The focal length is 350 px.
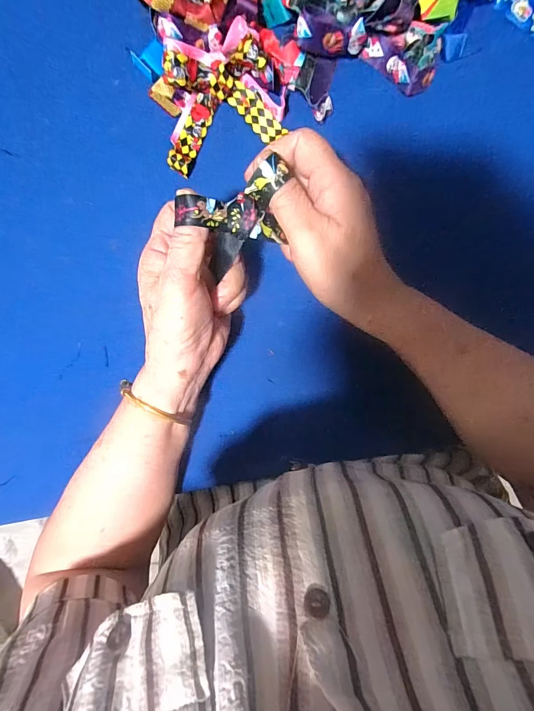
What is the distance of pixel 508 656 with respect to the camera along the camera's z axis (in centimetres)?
13.8

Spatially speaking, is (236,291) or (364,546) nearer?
(364,546)

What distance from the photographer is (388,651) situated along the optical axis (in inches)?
6.09

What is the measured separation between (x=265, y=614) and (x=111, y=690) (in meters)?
0.07

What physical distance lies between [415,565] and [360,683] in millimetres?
54

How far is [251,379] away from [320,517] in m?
0.16

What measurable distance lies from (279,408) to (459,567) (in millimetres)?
195

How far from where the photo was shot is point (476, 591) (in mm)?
155

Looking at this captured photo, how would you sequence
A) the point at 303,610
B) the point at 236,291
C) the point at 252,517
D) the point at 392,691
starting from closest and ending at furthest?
the point at 392,691, the point at 303,610, the point at 252,517, the point at 236,291

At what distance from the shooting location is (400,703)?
14.0 cm

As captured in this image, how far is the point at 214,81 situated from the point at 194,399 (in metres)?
0.27

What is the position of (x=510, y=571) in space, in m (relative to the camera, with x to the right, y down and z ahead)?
(0.107, 0.095, 0.155)

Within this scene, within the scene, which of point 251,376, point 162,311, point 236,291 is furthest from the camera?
point 251,376

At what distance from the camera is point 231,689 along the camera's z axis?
14.2 centimetres

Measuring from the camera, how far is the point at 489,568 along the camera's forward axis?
15.8 centimetres

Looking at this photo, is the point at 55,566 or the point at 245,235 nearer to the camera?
the point at 245,235

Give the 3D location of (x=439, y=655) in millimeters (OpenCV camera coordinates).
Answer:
(72, 125, 147)

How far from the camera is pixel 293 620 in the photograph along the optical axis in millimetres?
168

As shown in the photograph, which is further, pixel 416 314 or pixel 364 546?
pixel 416 314

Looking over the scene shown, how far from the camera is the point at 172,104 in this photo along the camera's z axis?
310mm

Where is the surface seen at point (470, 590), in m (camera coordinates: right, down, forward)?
(0.090, 0.104, 0.156)

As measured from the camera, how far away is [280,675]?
0.15m

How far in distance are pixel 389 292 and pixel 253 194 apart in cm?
11.2
